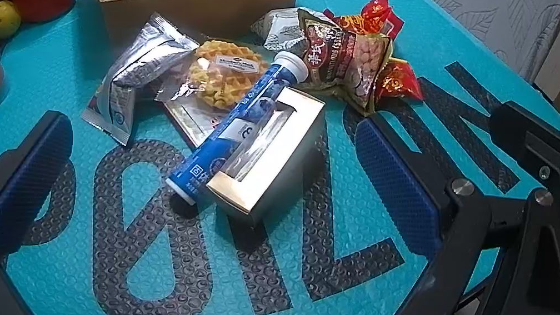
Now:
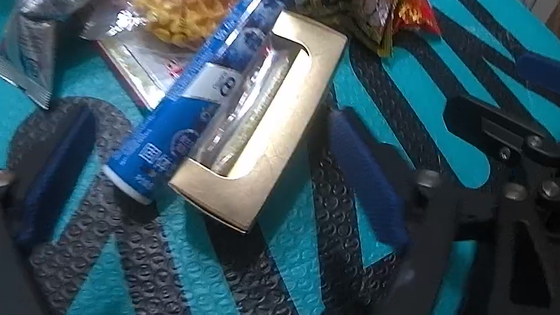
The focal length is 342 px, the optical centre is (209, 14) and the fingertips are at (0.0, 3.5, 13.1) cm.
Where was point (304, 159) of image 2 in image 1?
[299, 182]
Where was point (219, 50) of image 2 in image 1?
[243, 110]
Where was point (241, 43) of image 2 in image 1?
[257, 106]
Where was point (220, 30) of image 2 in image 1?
[245, 98]
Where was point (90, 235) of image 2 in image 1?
[150, 225]
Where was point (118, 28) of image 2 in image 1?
[179, 95]
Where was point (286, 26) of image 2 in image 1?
[287, 96]
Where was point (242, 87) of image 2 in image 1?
[256, 133]
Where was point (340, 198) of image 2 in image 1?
[322, 211]
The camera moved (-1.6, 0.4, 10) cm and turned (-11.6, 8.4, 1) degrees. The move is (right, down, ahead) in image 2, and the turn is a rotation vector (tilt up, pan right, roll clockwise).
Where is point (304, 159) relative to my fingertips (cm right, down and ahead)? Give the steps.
In image 1: (299, 182)
Lens distortion: too large to triangulate
Depth: about 16.9 cm
Right of the camera: about 5.2 cm
Down from the camera: about 7.9 cm
Offset = (right, down, depth) - fingertips = (5.2, 7.9, 16.9) - (0.0, 3.5, 13.1) = (5.2, 4.4, 3.8) cm
Between the fingers? no
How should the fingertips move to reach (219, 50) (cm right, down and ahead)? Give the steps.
In image 1: (243, 110)
Lens distortion: too large to triangulate
Depth: about 16.5 cm
Right of the camera = (x - centre x) * depth / focal length = (219 - 209) * 16.5 / 342 = 0.5 cm
Down from the camera = (y - centre y) * depth / focal length = (50 - 14) * 16.5 / 342 = 1.7 cm
Offset = (right, down, depth) - fingertips = (0.5, 1.7, 16.5) - (0.0, 3.5, 13.1) = (0.5, -1.8, 3.4) cm
Between the fingers? no
